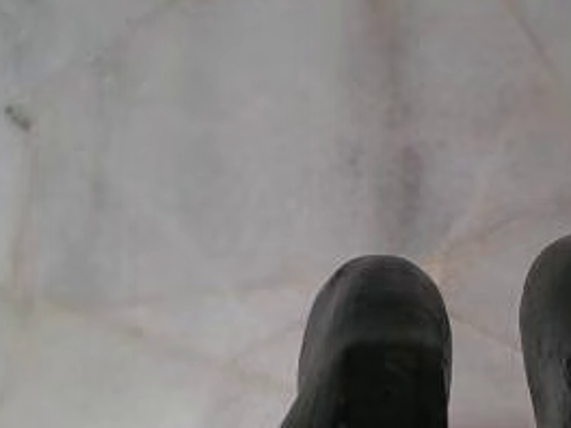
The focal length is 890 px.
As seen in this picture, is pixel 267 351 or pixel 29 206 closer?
pixel 267 351

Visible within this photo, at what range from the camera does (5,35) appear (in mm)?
877

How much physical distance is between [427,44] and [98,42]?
0.999 feet

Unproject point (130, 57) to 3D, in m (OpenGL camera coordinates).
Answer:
(-0.133, 0.138, -0.820)

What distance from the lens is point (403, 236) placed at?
27.53 inches

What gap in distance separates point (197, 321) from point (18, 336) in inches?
6.73

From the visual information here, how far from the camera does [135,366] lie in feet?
2.512

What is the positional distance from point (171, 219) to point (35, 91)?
189 mm

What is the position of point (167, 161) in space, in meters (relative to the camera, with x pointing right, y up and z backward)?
(-0.098, 0.044, -0.787)

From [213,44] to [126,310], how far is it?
0.790 ft

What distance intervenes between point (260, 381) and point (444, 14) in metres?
0.336

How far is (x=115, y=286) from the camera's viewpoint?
0.785 metres

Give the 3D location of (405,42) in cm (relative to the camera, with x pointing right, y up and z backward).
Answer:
(10.0, 14.1, -72.6)

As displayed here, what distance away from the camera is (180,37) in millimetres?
804

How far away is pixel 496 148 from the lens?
68.3 centimetres

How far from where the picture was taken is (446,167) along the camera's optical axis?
695 mm

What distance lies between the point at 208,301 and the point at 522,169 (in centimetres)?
28.1

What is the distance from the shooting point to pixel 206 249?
0.760 meters

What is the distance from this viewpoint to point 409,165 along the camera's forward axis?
70.7 cm
